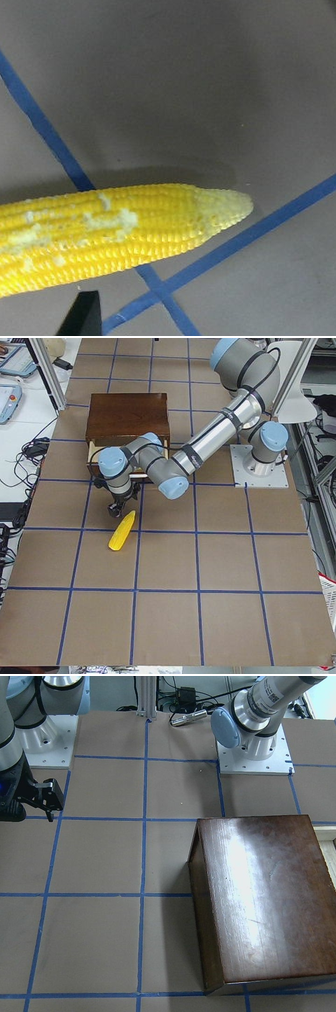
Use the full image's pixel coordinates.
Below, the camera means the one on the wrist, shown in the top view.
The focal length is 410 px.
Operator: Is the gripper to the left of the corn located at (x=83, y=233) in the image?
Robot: no
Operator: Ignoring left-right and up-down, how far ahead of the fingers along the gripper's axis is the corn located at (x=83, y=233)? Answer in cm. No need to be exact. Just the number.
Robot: 6
